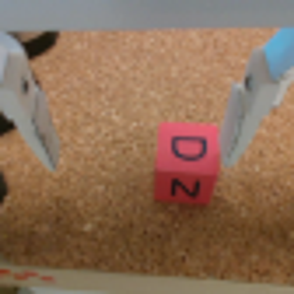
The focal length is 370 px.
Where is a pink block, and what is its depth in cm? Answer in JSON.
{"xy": [187, 166], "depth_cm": 19.8}
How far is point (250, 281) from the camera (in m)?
0.199
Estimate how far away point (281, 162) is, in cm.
24.2
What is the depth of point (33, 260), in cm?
20.5
